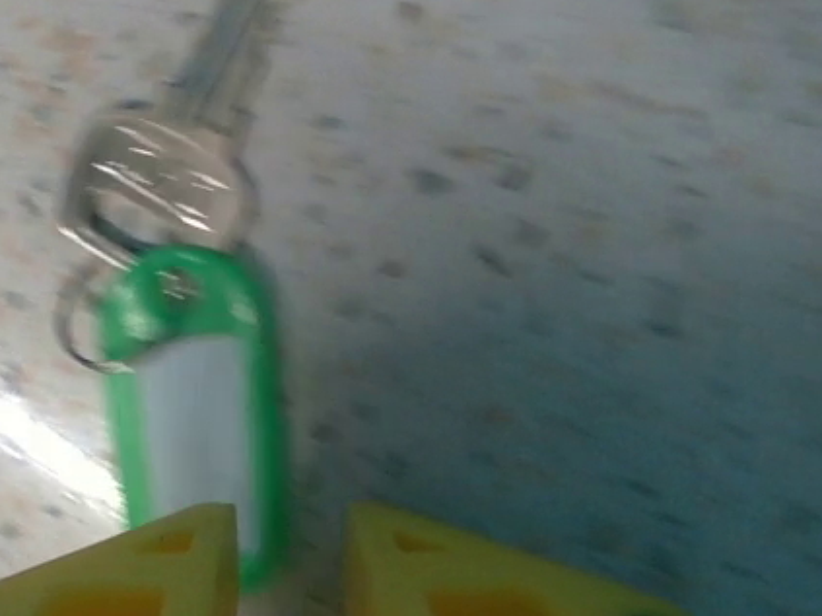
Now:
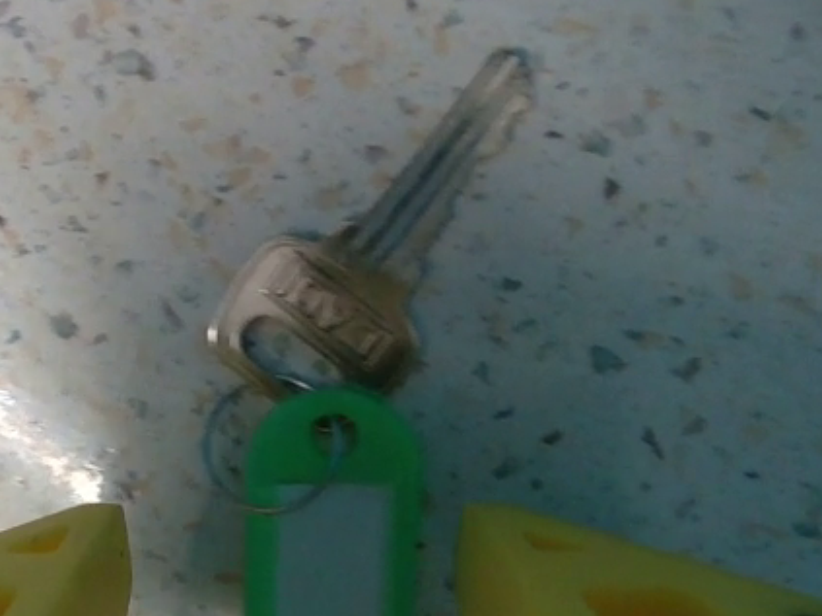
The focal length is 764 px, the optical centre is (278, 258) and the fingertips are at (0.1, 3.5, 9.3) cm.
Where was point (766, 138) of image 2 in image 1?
out of view
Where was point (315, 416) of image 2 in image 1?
[161, 273]
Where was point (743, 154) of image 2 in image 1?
out of view
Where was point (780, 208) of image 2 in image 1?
[584, 0]
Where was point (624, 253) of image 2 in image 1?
[435, 73]
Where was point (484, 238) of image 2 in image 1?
[300, 82]
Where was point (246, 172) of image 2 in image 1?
[77, 59]
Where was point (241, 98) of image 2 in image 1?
out of view
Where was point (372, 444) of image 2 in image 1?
[218, 294]
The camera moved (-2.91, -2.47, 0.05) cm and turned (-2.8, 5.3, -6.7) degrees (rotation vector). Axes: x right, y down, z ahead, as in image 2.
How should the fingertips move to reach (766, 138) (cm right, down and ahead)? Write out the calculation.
Match in image 1: out of view, so can't triangulate
Depth ≈ 8.9 cm
Right of the camera = (x - centre x) · depth / focal length = (766 - 278) · 8.9 / 764 = 5.7 cm
Down from the camera = (y - centre y) · depth / focal length = (138 - 258) · 8.9 / 764 = -1.4 cm
Offset = (right, down, depth) - fingertips = (5.7, -1.4, 8.9) - (0.1, 3.5, 9.3) = (5.6, -4.9, -0.4) cm
Would closing now pinch that exact spot? no
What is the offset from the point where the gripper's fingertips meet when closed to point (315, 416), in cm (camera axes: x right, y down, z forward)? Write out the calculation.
Match in image 1: (161, 273)
Lens distortion: small
Corrected for the turn = (161, 273) rotated by (2.8, -5.3, 6.7) degrees = (89, 217)
Disparity in x = 89 - 315 = -226 px
Pixels from centre = 89 - 278 = -189 px
Depth = (focal length · move right - pixels from centre · move ahead) / disparity = (764 · (-2.91) - (-189) · 0.05) / (-226) = (-2223.24 - (-9.45)) / (-226) = -2213.79 / (-226) = 9.8 cm
Right of the camera = (x - centre x) · depth / focal length = (315 - 278) · 9.8 / 764 = 0.5 cm
Down from the camera = (y - centre y) · depth / focal length = (416 - 258) · 9.8 / 764 = 2.0 cm
Offset = (right, down, depth) - fingertips = (0.5, 2.0, 9.8) - (0.1, 3.5, 9.3) = (0.4, -1.5, 0.5) cm
Would closing now pinch that exact spot? maybe
